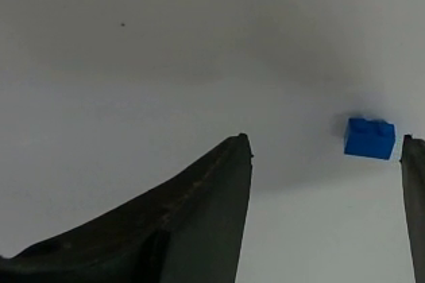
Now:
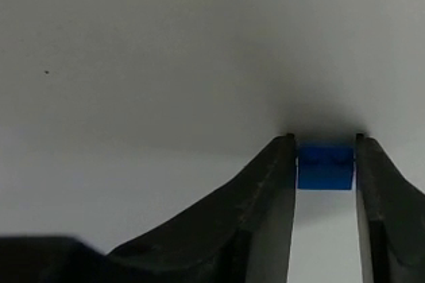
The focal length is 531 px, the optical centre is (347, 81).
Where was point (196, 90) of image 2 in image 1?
[243, 54]
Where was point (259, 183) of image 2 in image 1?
on the gripper
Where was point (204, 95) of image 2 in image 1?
[249, 58]
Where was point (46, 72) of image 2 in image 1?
[124, 21]
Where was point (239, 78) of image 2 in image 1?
[281, 47]
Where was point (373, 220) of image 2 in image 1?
on the gripper
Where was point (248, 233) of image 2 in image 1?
on the gripper
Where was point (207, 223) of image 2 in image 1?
on the gripper
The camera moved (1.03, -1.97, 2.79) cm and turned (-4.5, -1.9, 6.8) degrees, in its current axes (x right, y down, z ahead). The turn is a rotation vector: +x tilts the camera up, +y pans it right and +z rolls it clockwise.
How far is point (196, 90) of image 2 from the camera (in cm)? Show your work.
In image 1: (243, 54)
Lens distortion: small
Corrected for the turn = (243, 54) rotated by (4.5, 1.9, -6.8) degrees = (256, 24)
Disparity in y = 24 - 90 = -66 px
Pixels from centre = 24 - 81 = -57 px
Depth = (focal length · move down - pixels from centre · move ahead) / disparity = (531 · (-1.97) - (-57) · 2.79) / (-66) = (-1046.07 - (-159.03)) / (-66) = -887.04 / (-66) = 13.4 cm
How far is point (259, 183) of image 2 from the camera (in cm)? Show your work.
In image 1: it moves with the camera, so can't triangulate
Estimated depth ≈ 10.5 cm
